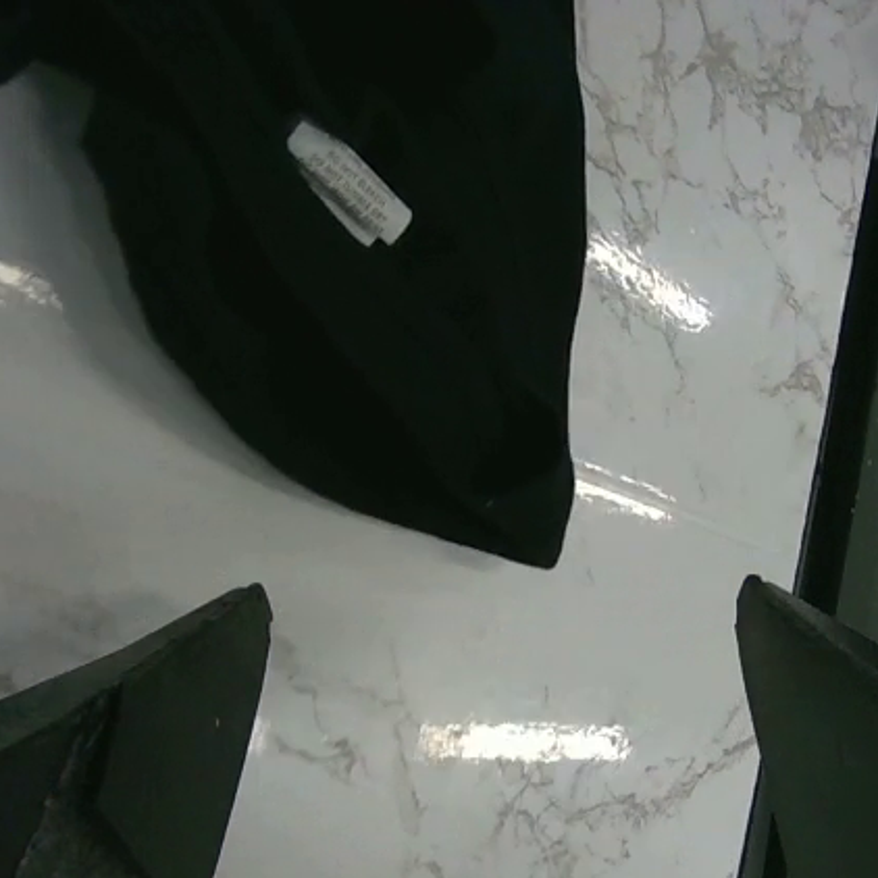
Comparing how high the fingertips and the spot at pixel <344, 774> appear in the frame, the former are higher.
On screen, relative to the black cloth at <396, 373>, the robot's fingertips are lower.
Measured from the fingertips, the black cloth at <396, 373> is 6 centimeters away.
